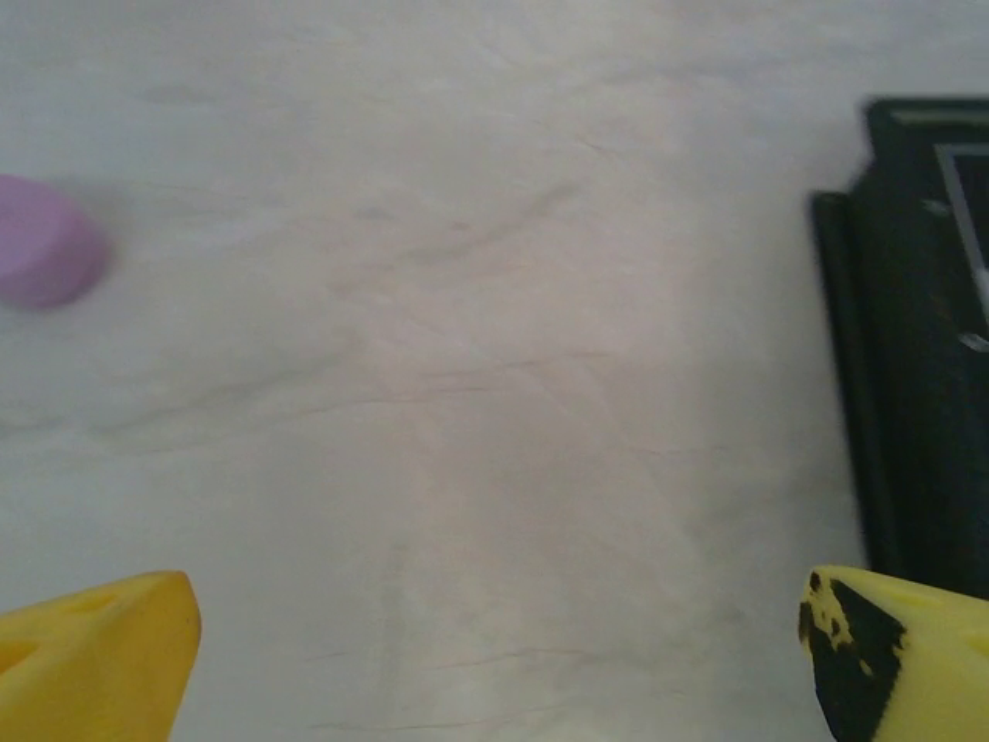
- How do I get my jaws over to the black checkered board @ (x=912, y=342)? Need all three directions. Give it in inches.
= right 4.2; up 0.5; forward 2.9
